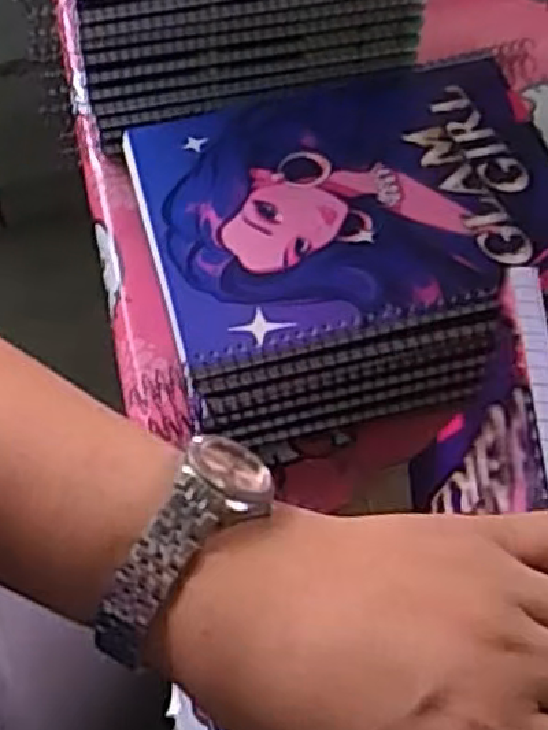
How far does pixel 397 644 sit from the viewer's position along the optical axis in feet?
0.760

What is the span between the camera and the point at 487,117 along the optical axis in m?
0.480

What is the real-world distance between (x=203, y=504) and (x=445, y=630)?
69 mm

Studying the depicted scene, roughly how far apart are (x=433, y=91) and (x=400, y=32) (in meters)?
0.074

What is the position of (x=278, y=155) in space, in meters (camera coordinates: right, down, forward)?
(0.002, -0.105, 0.466)

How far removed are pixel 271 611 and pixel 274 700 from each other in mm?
21

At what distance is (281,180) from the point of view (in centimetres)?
46.2

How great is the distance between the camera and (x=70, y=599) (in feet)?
0.866

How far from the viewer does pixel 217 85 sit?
0.549m

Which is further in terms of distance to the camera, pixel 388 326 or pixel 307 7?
pixel 307 7

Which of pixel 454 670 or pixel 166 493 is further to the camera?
pixel 166 493

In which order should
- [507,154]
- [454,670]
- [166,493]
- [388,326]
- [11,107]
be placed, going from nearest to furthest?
[454,670], [166,493], [388,326], [507,154], [11,107]

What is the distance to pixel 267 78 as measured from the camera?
1.810ft

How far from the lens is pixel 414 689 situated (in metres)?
0.225

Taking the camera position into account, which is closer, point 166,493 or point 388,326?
point 166,493

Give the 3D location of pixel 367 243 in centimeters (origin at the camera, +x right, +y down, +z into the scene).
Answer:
(4.3, -5.7, 44.3)

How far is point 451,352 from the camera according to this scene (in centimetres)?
45.0

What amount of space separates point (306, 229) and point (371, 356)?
68mm

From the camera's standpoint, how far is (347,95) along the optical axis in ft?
1.605

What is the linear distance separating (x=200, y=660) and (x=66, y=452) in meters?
0.068

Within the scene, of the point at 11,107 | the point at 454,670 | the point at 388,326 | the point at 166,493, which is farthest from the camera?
the point at 11,107

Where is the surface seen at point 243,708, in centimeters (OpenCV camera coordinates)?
(-0.8, 8.4, 24.2)

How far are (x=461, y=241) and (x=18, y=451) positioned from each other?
0.822 feet
